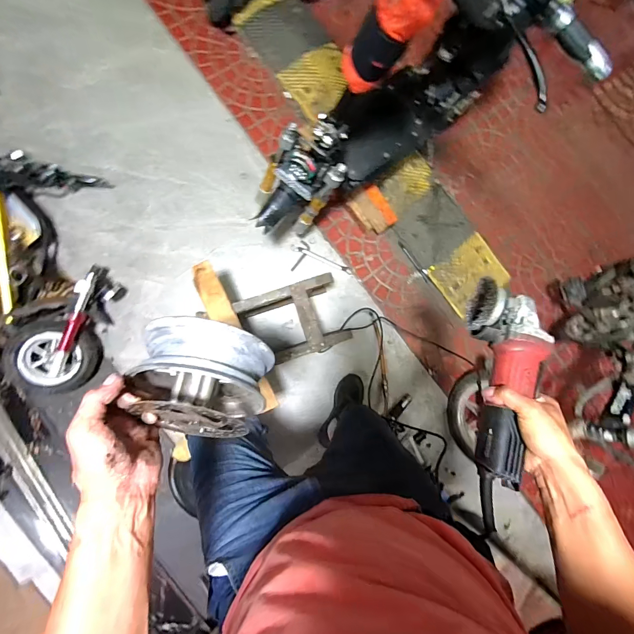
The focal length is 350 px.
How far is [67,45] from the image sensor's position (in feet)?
4.542

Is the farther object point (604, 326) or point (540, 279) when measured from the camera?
point (540, 279)

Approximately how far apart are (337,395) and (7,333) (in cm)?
119.0

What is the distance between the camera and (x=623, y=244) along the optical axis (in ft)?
4.729

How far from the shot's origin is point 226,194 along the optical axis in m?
1.304

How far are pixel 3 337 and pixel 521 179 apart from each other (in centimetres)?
209.7

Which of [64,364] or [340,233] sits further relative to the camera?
[340,233]

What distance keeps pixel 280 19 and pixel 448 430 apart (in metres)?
1.732

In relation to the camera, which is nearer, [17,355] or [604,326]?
[17,355]

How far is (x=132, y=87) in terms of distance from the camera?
133.3 centimetres

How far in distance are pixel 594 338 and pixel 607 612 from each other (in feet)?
3.540

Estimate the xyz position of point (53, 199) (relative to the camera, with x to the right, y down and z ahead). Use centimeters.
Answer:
(-94.1, -41.8, 125.2)

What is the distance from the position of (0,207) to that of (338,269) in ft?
3.655

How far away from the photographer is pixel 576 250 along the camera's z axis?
147.7cm

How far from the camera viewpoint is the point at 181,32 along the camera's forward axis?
1311 mm

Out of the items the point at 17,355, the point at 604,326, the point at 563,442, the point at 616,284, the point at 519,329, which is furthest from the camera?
the point at 616,284

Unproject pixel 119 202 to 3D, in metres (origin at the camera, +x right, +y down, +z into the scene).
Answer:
(-0.731, -0.426, 1.297)

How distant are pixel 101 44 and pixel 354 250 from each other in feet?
4.294

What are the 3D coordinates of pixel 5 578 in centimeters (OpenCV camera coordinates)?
(-109.6, 92.0, 123.3)

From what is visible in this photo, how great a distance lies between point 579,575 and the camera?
36.5cm

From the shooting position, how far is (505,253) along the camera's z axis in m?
1.497

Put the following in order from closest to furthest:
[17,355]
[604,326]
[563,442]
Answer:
[563,442] → [17,355] → [604,326]

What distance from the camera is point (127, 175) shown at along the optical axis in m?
1.289
